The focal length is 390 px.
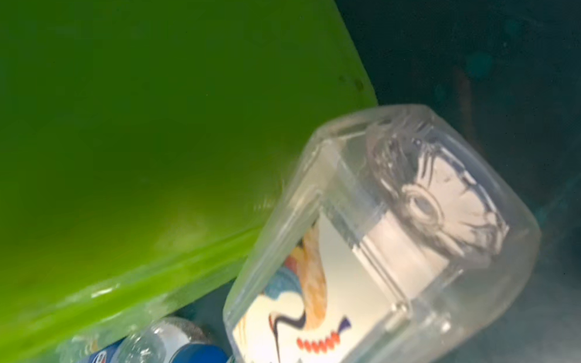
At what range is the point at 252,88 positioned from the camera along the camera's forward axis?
4.30 inches

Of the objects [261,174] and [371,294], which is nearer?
[371,294]

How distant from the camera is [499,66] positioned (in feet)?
0.37

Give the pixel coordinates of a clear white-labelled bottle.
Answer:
(373, 273)

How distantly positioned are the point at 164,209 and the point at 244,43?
4.8cm

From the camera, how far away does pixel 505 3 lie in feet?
0.36

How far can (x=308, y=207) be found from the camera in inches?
3.80

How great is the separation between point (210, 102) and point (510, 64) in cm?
8.6

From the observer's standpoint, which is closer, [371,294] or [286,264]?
[371,294]

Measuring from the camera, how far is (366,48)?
146mm

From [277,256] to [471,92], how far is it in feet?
0.25

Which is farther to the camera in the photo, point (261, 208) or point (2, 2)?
point (261, 208)

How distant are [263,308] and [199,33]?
0.07 metres

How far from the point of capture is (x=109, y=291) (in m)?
0.10

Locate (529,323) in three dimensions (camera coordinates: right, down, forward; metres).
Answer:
(0.077, 0.043, 0.118)

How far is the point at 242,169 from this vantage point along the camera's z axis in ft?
0.35

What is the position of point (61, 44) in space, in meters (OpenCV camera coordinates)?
(-0.042, -0.024, 0.081)

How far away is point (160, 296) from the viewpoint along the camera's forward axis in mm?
121
